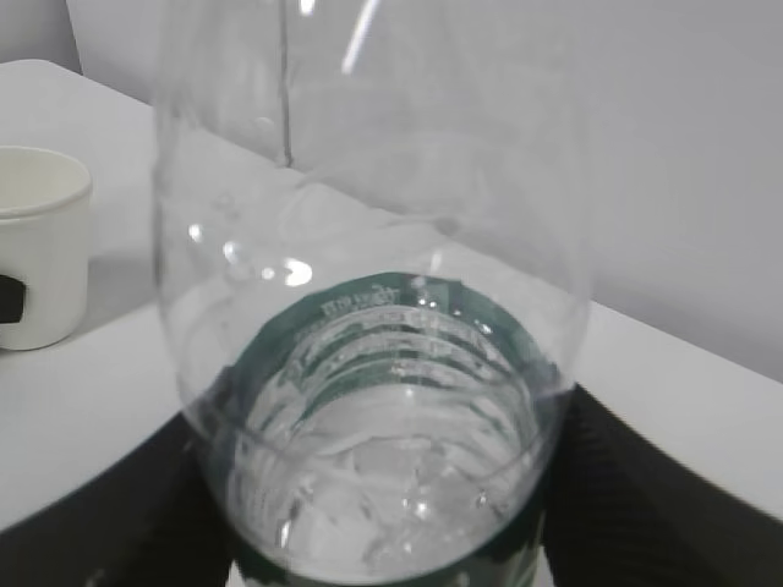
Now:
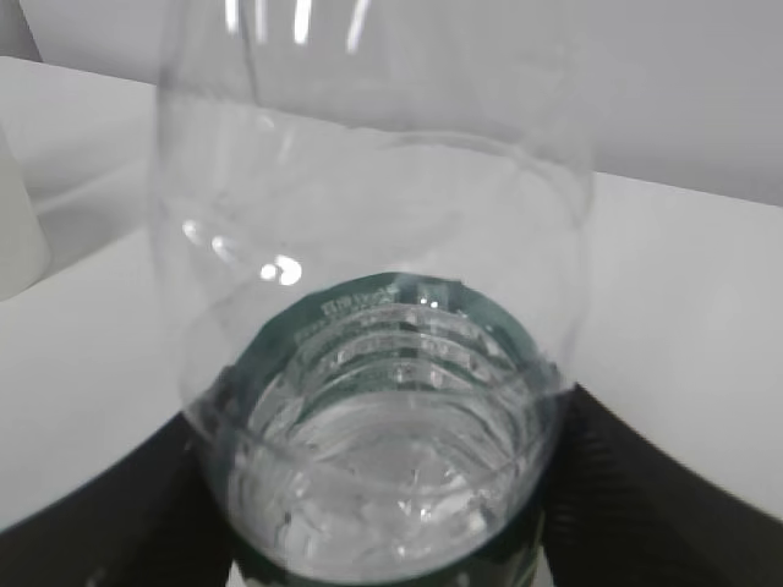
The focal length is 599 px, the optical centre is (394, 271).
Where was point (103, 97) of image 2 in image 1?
[143, 130]
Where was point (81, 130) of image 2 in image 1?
[121, 165]
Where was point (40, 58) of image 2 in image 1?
[81, 70]
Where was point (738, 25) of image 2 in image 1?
[718, 204]
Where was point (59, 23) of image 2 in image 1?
[104, 43]
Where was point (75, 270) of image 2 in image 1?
[116, 323]
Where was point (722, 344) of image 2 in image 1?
hidden
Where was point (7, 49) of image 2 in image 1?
[48, 53]
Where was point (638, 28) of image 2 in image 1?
[634, 186]
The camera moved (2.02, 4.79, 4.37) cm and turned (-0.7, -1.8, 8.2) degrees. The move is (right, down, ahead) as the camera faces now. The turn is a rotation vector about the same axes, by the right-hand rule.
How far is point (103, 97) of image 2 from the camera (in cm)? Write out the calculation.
In image 1: (143, 130)
Lens distortion: small
Corrected for the turn = (143, 130) rotated by (0.7, 1.8, -8.2) degrees = (146, 160)
Disparity in y = 160 - 97 = 63 px
Pixels from centre = 160 - 271 = -111 px
Depth = (focal length · move down - pixels from centre · move ahead) / disparity = (599 · 4.79 - (-111) · 4.37) / 63 = (2869.21 - (-485.07)) / 63 = 3354.28 / 63 = 53.2 cm
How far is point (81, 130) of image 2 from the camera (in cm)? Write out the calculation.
In image 1: (121, 165)
Lens distortion: small
Corrected for the turn = (121, 165) rotated by (0.7, 1.8, -8.2) degrees = (130, 197)
Disparity in y = 197 - 130 = 67 px
Pixels from centre = 197 - 271 = -74 px
Depth = (focal length · move down - pixels from centre · move ahead) / disparity = (599 · 4.79 - (-74) · 4.37) / 67 = (2869.21 - (-323.38)) / 67 = 3192.59 / 67 = 47.7 cm
